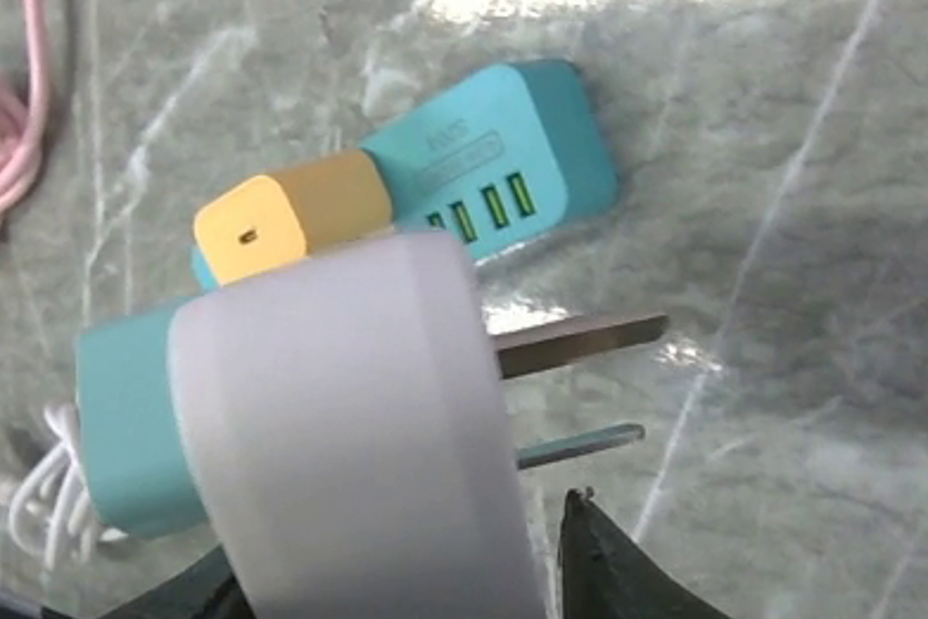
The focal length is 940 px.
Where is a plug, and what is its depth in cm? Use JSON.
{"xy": [278, 219], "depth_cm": 26.1}
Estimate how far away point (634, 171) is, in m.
0.277
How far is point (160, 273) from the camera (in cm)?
41.1
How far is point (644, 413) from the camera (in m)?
0.301
